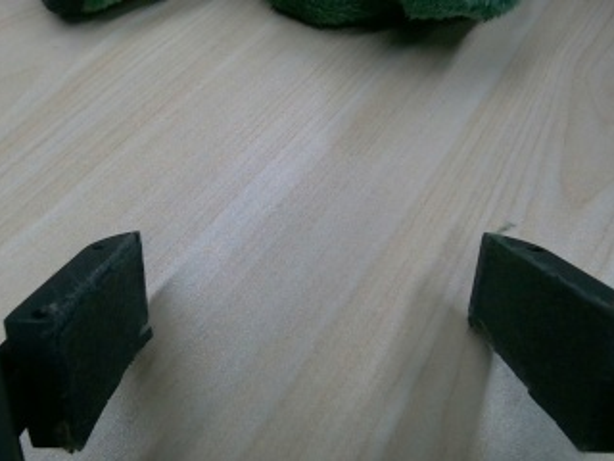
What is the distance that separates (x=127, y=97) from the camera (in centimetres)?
13.4

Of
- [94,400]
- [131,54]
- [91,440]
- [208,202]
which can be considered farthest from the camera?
[131,54]

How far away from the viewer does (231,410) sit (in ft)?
0.304

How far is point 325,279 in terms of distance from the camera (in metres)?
0.109

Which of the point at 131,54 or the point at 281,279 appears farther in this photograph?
the point at 131,54

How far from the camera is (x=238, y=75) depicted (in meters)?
0.142

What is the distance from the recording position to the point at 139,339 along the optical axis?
0.091 meters

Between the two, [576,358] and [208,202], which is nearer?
[576,358]

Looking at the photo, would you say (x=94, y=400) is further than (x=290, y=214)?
No

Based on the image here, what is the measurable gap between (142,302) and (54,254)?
0.040 m

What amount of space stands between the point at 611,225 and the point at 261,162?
0.329ft

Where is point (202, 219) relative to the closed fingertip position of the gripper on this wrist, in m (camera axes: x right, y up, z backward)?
(-0.029, 0.010, -0.001)

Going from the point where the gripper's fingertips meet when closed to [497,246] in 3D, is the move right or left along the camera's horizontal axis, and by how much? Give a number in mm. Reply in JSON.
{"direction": "right", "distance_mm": 37}

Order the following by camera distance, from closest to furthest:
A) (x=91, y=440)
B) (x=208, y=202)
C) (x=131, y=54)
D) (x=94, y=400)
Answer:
(x=94, y=400)
(x=91, y=440)
(x=208, y=202)
(x=131, y=54)

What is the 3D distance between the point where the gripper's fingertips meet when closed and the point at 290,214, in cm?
1.3

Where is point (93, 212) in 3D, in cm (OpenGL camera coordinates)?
(-6.0, 0.5, -11.3)

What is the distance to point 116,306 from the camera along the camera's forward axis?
0.073 m

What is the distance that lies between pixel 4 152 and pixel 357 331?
11.7cm

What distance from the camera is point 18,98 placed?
0.130 meters

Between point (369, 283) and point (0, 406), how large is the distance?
83 millimetres

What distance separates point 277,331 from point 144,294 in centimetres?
3.3

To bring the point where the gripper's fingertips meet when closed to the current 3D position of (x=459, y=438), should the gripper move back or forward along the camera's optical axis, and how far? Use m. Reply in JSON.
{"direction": "back", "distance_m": 0.020}

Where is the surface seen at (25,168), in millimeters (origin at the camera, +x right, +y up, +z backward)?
(-85, 19, -118)

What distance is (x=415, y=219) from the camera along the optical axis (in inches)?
4.70

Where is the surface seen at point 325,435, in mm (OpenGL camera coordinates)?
(4, -45, -92)

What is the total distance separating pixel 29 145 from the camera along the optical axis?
0.122 meters

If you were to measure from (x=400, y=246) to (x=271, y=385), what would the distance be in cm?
5.0
